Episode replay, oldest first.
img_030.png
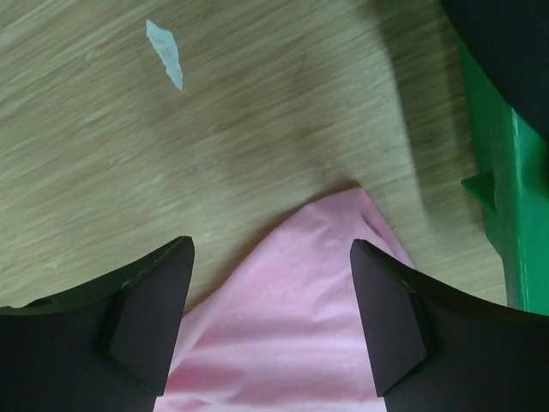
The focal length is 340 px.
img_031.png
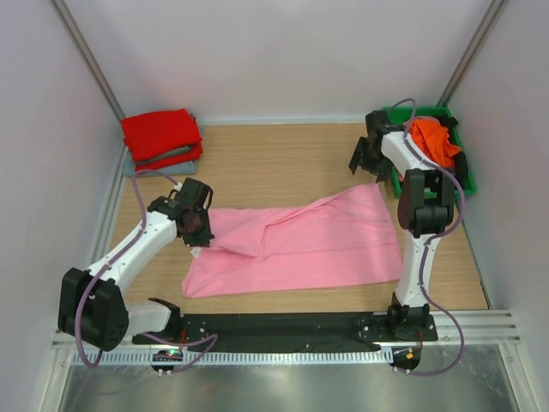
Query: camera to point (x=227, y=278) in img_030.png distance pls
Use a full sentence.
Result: The camera sees point (x=227, y=278) in img_030.png at a depth of 20.8 centimetres.
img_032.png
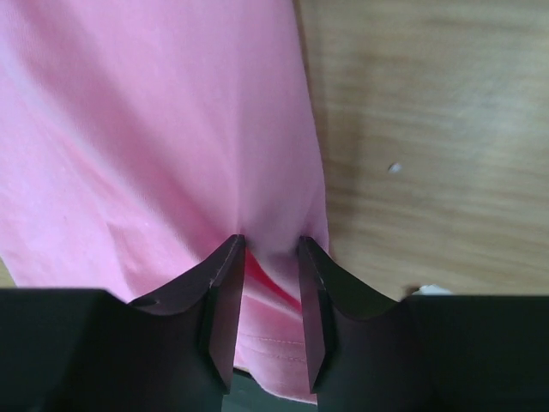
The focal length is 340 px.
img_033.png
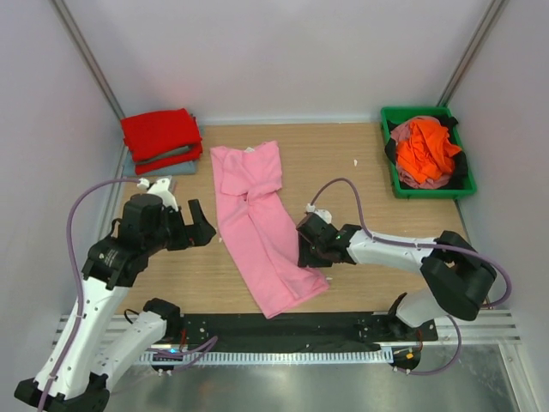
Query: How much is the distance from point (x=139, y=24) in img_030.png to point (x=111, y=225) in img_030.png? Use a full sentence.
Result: The direct distance between point (x=139, y=24) in img_030.png and point (x=111, y=225) in img_030.png works out to 10.9 centimetres.
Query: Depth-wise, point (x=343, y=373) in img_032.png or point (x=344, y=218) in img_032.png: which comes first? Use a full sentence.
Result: Between point (x=344, y=218) in img_032.png and point (x=343, y=373) in img_032.png, the nearer to the camera turns out to be point (x=343, y=373) in img_032.png.
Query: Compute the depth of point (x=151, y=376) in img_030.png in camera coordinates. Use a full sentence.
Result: The z-distance from the camera to point (x=151, y=376) in img_030.png is 10.2 centimetres.
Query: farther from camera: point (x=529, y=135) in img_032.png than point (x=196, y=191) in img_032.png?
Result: No
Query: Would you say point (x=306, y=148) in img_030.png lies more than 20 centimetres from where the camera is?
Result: No
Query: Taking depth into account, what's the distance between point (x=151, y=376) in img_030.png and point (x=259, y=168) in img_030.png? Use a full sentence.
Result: The 3D distance between point (x=151, y=376) in img_030.png and point (x=259, y=168) in img_030.png comes to 10.4 centimetres.
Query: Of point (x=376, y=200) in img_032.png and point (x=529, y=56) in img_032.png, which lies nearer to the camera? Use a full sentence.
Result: Comparing point (x=376, y=200) in img_032.png with point (x=529, y=56) in img_032.png, the nearer to the camera is point (x=529, y=56) in img_032.png.
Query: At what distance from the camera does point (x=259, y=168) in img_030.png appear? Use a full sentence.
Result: The camera is separated from point (x=259, y=168) in img_030.png by 17.2 centimetres.
